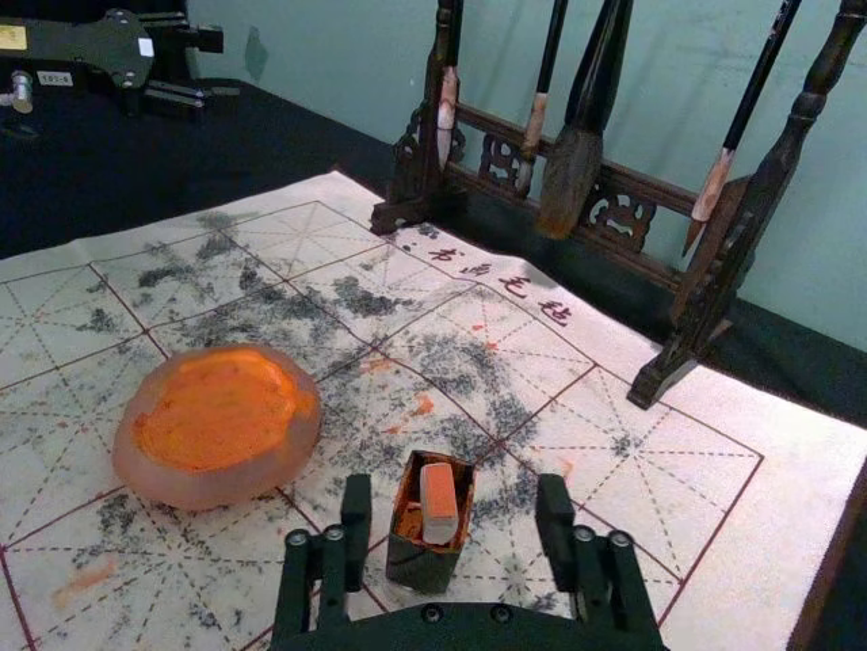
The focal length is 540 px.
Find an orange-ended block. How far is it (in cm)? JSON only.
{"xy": [436, 506], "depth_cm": 16.7}
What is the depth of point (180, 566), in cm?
21.2
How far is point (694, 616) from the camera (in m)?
0.212
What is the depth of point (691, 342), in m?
0.309
